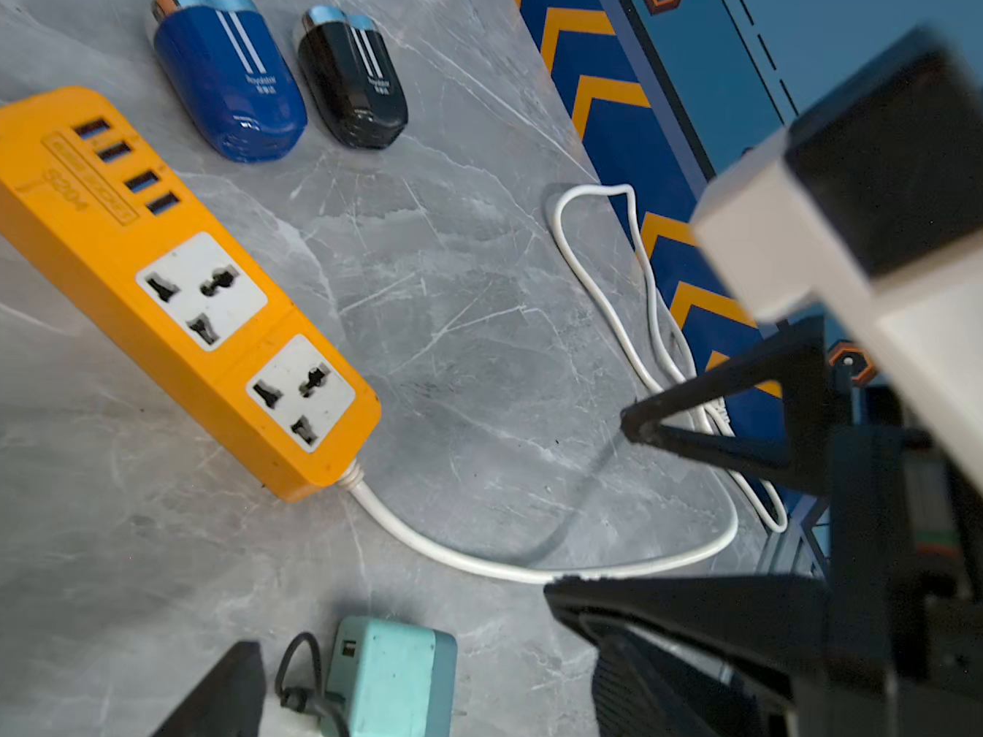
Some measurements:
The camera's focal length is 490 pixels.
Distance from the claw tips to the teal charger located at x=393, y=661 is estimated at 105 mm.
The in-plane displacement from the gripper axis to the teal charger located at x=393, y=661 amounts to 16 mm to the left and 84 mm down.
